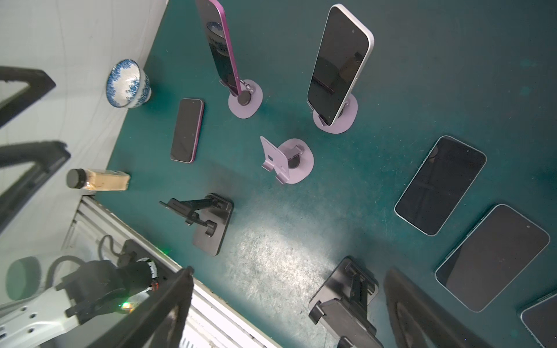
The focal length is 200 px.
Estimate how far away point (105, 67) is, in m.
0.51
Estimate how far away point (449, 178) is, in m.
0.32
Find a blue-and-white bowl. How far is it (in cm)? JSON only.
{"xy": [128, 83], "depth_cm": 52.9}
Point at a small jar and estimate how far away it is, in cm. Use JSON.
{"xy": [96, 179], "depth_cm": 45.8}
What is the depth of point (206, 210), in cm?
44.2
